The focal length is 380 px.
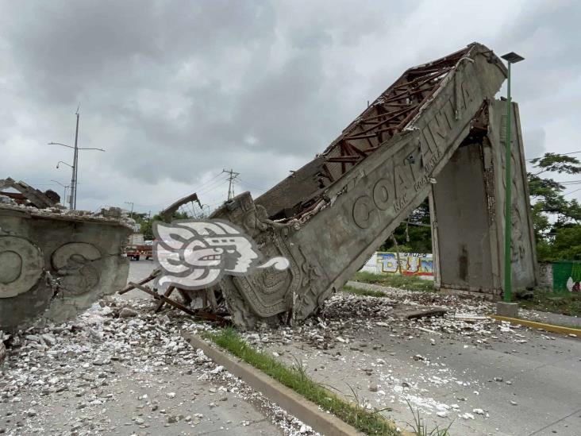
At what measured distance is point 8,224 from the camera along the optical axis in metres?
4.67

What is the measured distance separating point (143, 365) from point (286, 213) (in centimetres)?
484

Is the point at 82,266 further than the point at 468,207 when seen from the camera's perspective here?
No

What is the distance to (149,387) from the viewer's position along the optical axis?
164 inches

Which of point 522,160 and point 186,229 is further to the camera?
point 522,160

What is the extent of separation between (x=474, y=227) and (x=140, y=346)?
982 centimetres

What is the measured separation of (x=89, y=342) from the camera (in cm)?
545

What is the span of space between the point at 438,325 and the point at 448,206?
5835mm

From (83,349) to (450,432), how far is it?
15.0 ft

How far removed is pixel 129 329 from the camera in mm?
6281

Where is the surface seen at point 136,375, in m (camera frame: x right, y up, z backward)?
(-1.82, -1.85, -4.50)

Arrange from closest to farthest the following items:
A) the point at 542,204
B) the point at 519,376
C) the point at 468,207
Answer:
the point at 519,376 → the point at 468,207 → the point at 542,204

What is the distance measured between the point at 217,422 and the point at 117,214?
3.40m

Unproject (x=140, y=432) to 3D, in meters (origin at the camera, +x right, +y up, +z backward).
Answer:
(-1.25, -1.79, -3.19)

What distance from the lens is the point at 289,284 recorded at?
22.6 ft

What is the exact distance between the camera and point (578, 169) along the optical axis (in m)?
26.0

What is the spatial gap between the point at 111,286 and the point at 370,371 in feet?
12.6

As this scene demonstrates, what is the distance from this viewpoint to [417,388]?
4133 millimetres

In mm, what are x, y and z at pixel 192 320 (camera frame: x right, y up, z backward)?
(-1834, -1916, -7141)

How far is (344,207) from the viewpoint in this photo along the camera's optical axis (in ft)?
24.9

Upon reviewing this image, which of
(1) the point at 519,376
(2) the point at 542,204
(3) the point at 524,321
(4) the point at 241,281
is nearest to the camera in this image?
(1) the point at 519,376

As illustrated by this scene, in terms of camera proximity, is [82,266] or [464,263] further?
[464,263]

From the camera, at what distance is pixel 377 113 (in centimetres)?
1113
